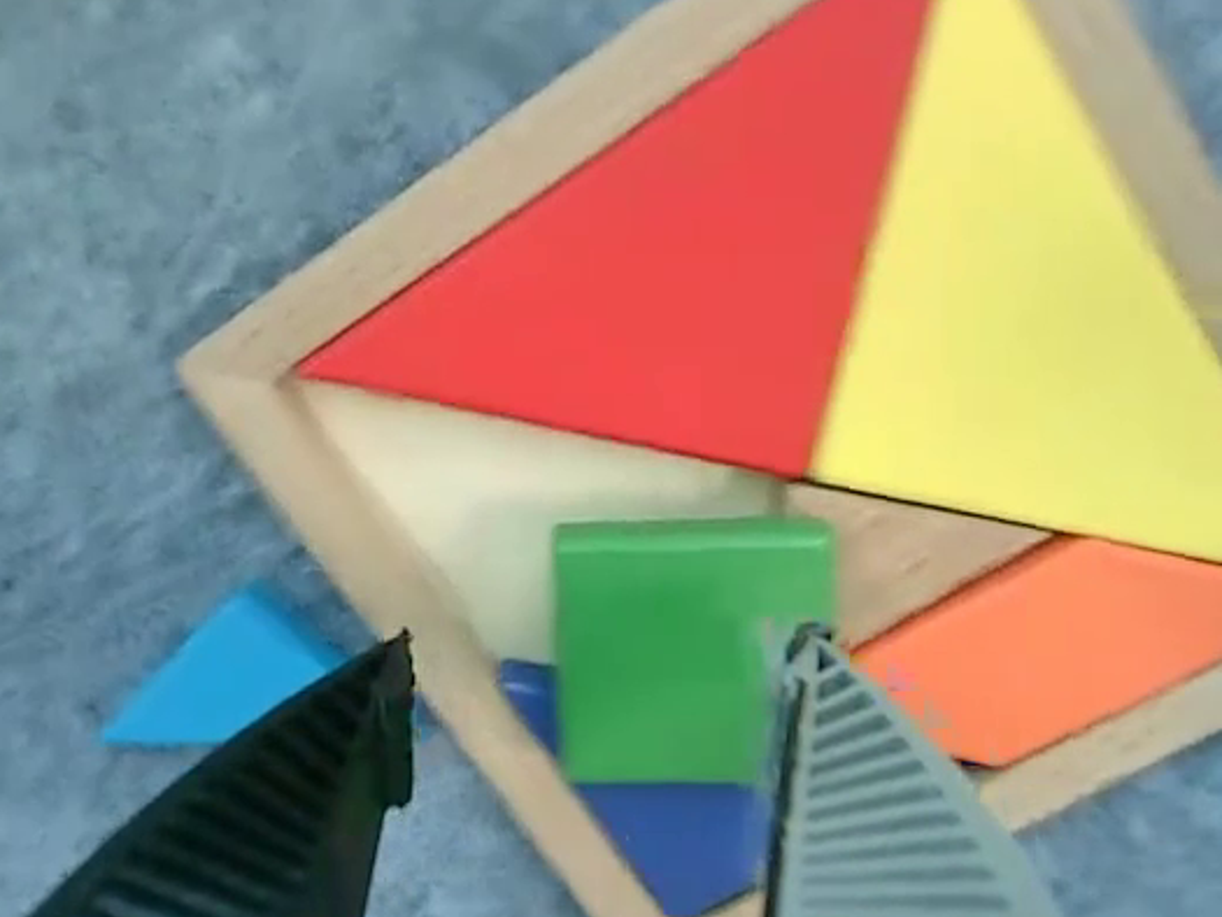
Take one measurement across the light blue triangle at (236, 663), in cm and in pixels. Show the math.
Physical span ≈ 3.4 cm
Opposite edges: (116, 744), (306, 617)
Span in the image = √((306 - 116)² + (744 - 617)²) = 229 px
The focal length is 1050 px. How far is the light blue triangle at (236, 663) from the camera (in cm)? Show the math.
Distance from the camera = focal length · physical span / span in the image = 1050 · 3.4 / 229 = 15.6 cm
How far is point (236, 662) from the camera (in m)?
0.153
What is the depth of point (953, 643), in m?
0.142
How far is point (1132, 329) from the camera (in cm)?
13.0
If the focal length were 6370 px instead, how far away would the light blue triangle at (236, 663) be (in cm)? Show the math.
Distance from the camera = focal length · physical span / span in the image = 6370 · 3.4 / 229 = 94.6 cm
